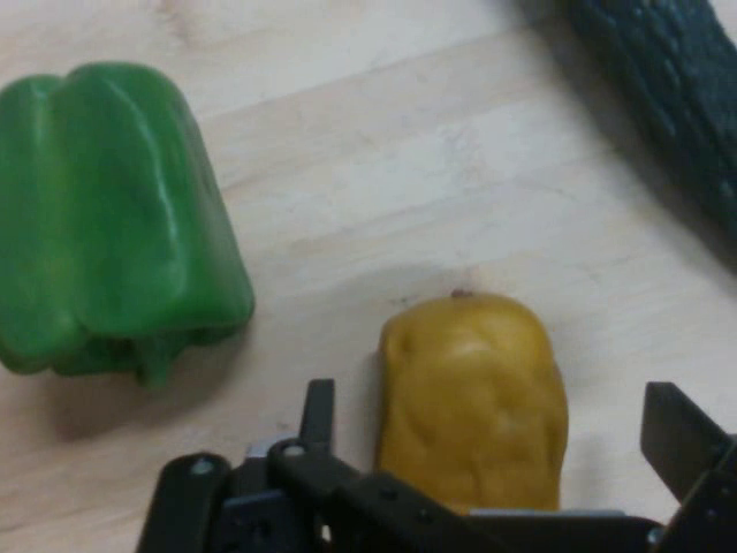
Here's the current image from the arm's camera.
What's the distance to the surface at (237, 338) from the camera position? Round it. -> 23 cm
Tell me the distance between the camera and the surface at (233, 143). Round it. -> 23 cm
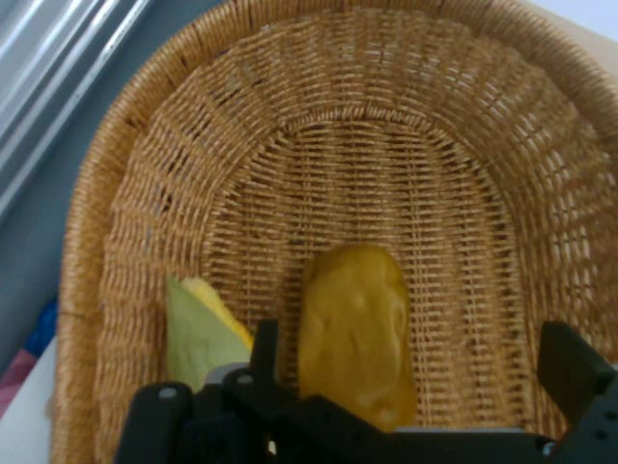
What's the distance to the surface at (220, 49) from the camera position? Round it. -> 30 cm
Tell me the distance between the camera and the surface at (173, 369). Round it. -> 27 cm
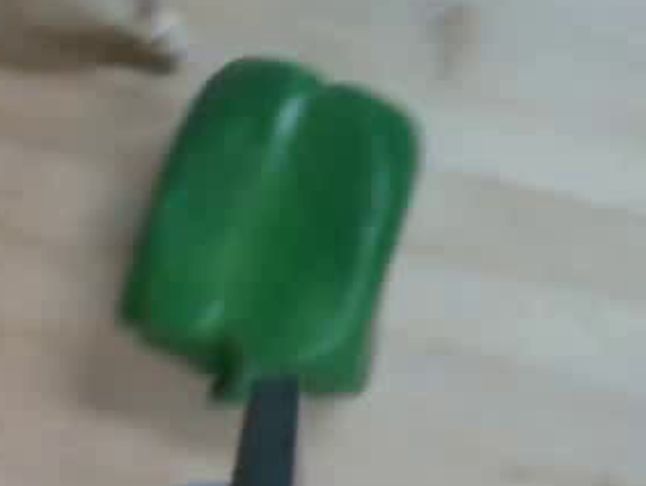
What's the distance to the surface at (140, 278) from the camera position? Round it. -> 33 cm
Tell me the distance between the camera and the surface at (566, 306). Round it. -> 38 cm
